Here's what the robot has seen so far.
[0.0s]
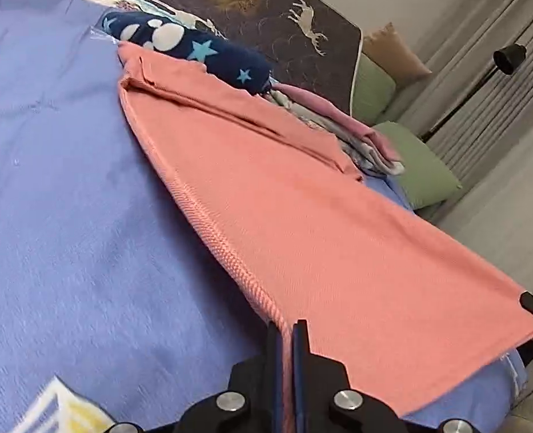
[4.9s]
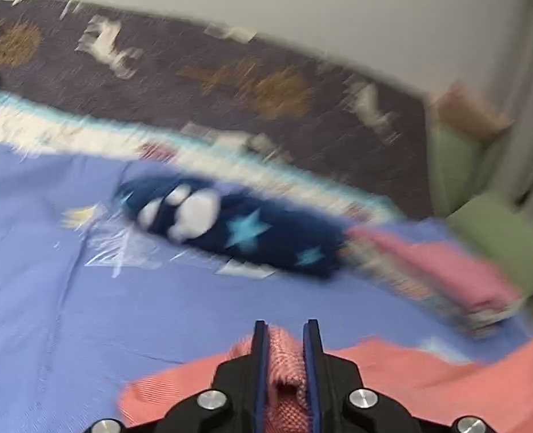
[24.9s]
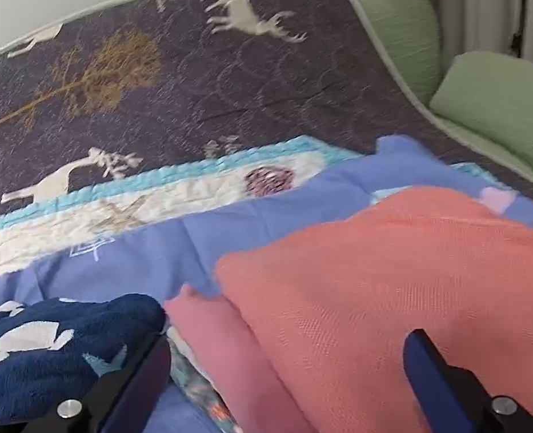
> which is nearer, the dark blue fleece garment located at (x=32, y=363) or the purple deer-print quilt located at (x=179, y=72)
The dark blue fleece garment.
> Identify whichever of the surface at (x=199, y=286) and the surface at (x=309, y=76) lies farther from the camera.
The surface at (x=309, y=76).
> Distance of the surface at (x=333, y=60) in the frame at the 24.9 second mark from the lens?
821 millimeters.
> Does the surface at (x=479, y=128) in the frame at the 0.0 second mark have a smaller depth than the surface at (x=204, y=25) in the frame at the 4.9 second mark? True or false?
False.
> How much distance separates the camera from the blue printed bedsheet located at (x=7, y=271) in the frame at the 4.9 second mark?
333 millimeters.
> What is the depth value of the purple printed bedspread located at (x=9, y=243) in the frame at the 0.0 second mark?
143 millimeters.
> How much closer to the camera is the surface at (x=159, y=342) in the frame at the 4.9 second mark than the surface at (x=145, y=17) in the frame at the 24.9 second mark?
491 millimeters.
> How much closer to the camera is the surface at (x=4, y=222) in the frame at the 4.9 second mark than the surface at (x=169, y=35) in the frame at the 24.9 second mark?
347 millimeters.
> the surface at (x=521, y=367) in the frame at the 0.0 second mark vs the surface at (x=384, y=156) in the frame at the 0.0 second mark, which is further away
The surface at (x=384, y=156) in the frame at the 0.0 second mark.
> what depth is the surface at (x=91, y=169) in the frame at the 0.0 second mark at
212 millimeters.
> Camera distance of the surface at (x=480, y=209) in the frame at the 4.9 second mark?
1292 millimeters.
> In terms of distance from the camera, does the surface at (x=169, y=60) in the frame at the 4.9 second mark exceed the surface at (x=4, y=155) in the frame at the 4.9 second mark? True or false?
True.
